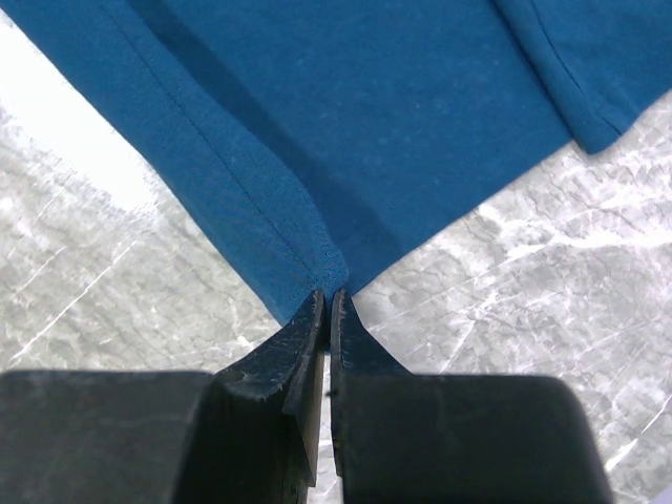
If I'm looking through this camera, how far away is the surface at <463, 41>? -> 8.4 inches
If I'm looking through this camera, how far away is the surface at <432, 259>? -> 8.9 inches
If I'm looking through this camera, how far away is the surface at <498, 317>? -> 9.2 inches
